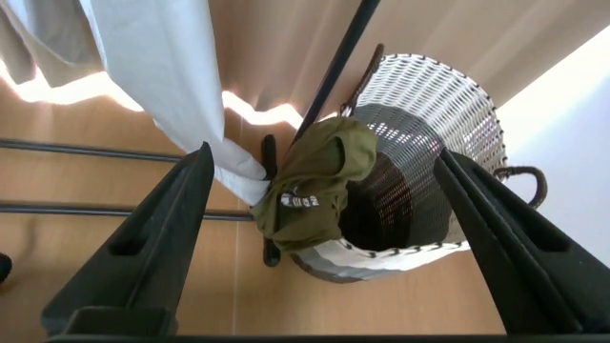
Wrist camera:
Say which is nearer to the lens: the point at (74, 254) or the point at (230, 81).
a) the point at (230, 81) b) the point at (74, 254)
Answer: b
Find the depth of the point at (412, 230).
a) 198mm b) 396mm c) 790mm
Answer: c
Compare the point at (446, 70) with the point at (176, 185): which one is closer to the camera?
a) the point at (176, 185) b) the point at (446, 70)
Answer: a
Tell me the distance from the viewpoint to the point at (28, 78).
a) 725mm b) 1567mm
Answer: a
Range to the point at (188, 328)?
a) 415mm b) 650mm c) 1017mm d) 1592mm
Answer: b
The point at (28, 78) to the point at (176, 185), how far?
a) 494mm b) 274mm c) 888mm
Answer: c
